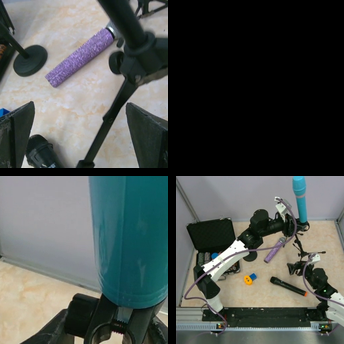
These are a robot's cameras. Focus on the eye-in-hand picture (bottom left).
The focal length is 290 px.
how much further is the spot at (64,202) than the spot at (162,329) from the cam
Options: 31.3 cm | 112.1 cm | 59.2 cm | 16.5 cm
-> 59.2 cm
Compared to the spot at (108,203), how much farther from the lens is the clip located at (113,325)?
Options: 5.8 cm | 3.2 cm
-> 3.2 cm
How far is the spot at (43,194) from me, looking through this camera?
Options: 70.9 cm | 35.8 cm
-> 70.9 cm
